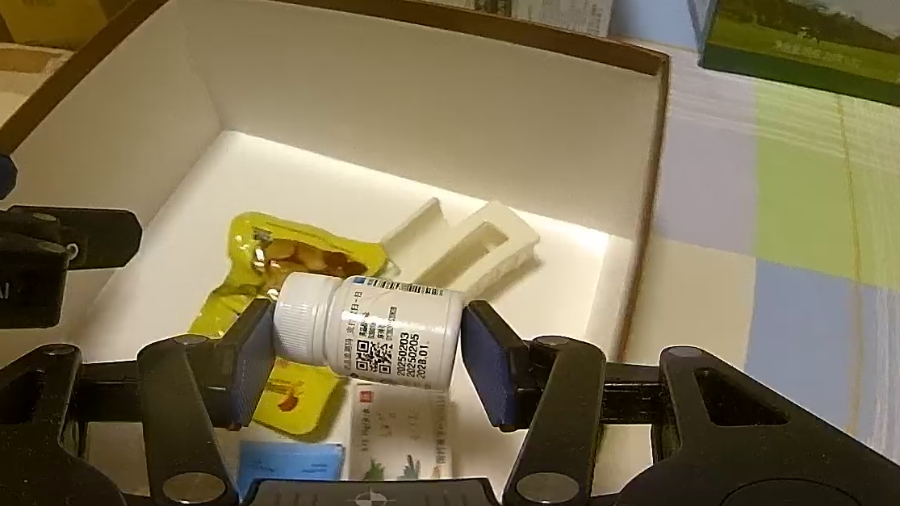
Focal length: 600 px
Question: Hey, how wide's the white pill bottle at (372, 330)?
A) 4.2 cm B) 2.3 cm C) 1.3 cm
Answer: B) 2.3 cm

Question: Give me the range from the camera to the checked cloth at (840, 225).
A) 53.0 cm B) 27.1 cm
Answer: B) 27.1 cm

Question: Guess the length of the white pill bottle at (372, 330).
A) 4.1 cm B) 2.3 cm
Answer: A) 4.1 cm

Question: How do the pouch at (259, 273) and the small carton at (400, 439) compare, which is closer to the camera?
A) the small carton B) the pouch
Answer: A) the small carton

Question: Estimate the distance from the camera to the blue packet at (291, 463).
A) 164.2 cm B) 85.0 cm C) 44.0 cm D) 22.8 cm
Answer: D) 22.8 cm

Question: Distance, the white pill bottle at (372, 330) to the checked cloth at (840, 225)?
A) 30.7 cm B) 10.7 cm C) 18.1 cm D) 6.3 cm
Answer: A) 30.7 cm

